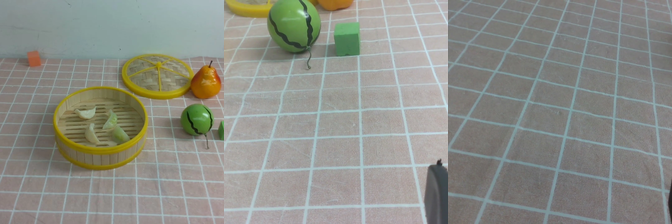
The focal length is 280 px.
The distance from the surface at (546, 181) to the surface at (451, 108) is 12.5 cm.
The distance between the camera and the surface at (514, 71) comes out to 35.0 cm.
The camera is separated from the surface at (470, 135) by 26.8 cm.
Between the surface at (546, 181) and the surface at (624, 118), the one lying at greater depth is the surface at (624, 118).
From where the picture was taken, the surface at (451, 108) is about 29.0 cm away.
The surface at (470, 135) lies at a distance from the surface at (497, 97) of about 5.9 cm.
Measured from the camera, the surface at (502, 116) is 29.1 cm away.
